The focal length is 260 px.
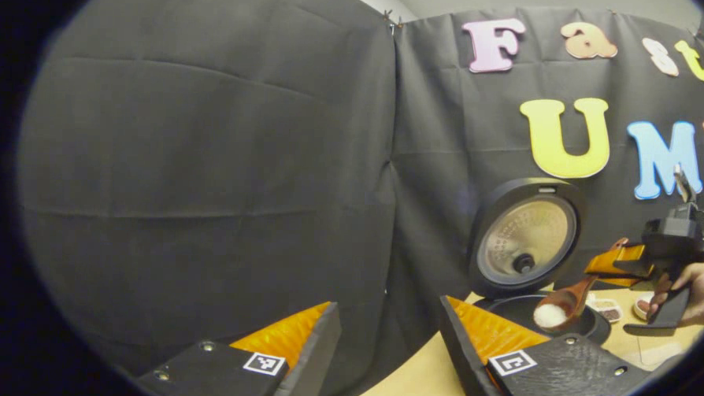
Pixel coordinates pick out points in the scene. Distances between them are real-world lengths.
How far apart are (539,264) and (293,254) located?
64.6cm

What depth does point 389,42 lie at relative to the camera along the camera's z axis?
3.522 feet

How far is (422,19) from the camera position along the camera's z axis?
102.4 cm

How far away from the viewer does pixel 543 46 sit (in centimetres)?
64.6

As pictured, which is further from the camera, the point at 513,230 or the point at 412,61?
the point at 412,61

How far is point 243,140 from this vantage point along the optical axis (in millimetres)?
633

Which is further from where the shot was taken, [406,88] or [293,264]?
[406,88]

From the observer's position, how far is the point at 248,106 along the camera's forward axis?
63.4 cm

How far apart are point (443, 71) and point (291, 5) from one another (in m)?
0.748

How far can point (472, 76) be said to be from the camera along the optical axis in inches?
34.14

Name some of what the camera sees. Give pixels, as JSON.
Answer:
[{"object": "wooden spoon", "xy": [564, 301]}]

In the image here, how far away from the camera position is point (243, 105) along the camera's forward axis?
62.3cm

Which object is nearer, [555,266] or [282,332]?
[282,332]

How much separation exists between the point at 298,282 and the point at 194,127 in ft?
1.902

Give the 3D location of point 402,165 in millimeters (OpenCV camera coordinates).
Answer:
(207, -152, 1018)

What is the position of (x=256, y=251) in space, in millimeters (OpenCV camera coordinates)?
(-271, 172, 657)

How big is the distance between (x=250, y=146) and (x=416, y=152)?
25.28 inches

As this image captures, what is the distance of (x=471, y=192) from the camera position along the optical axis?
0.856 metres
